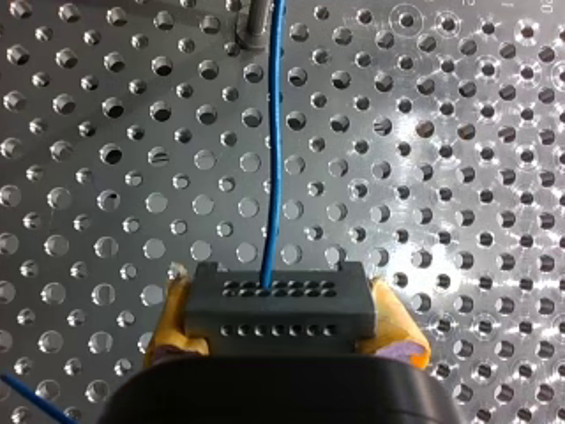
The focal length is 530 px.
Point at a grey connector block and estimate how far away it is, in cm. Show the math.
Location: (308, 317)
Opposite edges: (186, 310), (373, 307)
Size in the image = √((373 - 186)² + (310 - 307)²) = 187 px
True size ≈ 4.1 cm
Distance from the camera = focal length · true size / size in the image = 530 · 4.1 / 187 = 11.6 cm
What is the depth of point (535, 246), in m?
0.251
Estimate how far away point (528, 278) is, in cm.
25.0
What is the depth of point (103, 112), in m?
0.229
